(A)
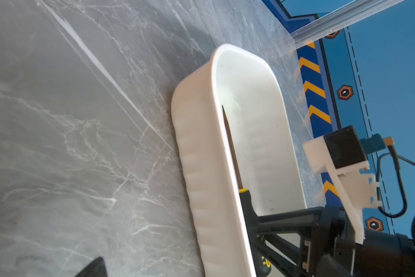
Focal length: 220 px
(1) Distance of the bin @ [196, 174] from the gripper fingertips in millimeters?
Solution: 106 millimetres
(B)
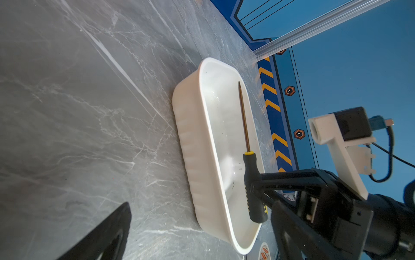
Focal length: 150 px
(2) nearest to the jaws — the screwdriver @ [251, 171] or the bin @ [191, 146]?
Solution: the bin
